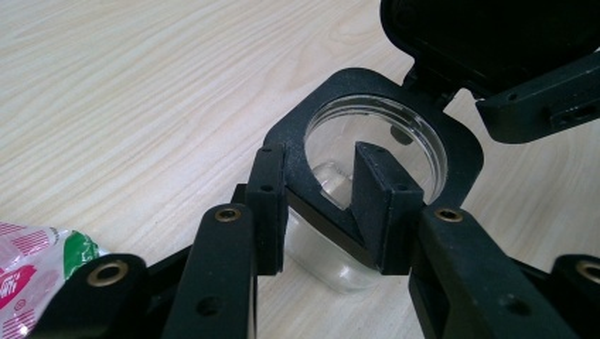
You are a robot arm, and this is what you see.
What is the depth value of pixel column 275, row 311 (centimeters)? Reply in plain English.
The camera's distance to pixel column 275, row 311 comes out to 16.3 centimeters.
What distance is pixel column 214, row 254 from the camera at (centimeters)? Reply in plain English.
Pixel column 214, row 254 appears at a camera distance of 6.2 centimeters.
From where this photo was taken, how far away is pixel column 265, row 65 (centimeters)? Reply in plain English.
Pixel column 265, row 65 sits 25.3 centimeters from the camera.
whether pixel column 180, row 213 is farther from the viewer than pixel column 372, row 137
Yep.
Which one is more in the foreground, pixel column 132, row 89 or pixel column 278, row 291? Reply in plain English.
Weighing pixel column 132, row 89 against pixel column 278, row 291 for camera distance, the nearer is pixel column 278, row 291.
